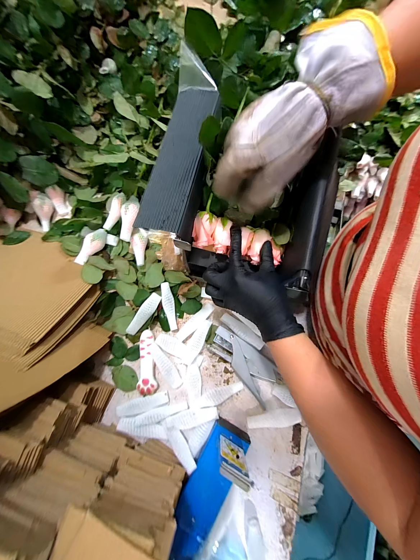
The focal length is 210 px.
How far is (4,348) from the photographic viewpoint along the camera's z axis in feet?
0.973

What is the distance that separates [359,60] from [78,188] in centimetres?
52.4

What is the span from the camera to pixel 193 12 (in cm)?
28.4

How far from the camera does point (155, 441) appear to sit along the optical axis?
36.8cm

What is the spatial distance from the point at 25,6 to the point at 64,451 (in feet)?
2.478

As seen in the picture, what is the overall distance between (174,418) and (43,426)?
7.23 inches

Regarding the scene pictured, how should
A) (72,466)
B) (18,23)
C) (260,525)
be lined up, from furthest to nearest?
(18,23) → (260,525) → (72,466)

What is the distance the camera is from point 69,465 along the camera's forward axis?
274 mm

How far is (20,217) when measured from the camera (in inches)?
18.39

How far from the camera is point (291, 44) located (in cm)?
41.2

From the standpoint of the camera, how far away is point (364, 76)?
0.181 meters

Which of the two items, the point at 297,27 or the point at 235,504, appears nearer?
the point at 235,504

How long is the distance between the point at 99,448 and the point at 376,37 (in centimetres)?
55.9

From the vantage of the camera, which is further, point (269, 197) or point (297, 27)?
point (297, 27)

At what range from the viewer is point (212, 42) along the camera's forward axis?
318 mm

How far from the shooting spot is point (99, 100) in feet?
1.637

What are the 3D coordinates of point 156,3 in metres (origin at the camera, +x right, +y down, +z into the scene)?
(-0.154, -0.803, 0.622)

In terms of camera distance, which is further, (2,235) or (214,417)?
(2,235)

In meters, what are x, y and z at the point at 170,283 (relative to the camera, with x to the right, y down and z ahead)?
(-0.078, 0.008, 0.428)

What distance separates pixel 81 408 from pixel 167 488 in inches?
6.63

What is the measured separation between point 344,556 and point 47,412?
4.464 feet

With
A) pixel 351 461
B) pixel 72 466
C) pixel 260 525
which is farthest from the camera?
pixel 260 525

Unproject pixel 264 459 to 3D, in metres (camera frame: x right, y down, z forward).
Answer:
(0.092, 0.305, 0.364)
